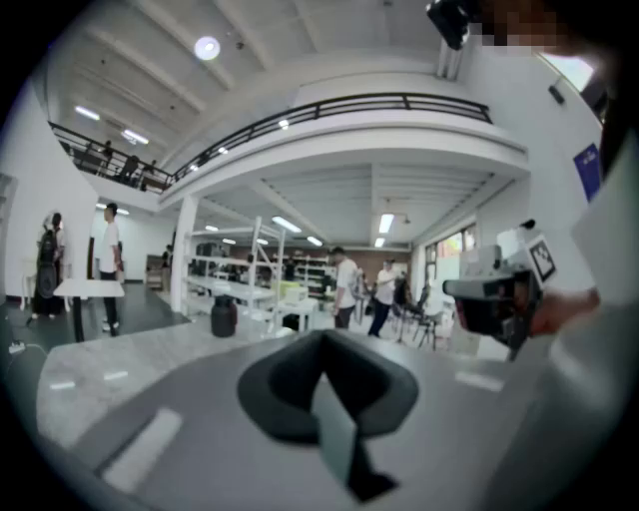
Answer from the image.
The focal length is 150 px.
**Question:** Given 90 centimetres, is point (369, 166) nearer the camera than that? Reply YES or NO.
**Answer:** NO

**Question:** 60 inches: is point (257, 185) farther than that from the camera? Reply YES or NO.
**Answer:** YES

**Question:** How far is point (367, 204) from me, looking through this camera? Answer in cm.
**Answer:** The depth is 303.6 centimetres.

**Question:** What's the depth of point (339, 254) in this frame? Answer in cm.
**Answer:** It's about 243.8 centimetres away.

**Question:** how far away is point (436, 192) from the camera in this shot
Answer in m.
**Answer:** Depth: 2.166 metres.

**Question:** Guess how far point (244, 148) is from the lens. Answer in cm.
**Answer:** The depth is 170.3 centimetres.

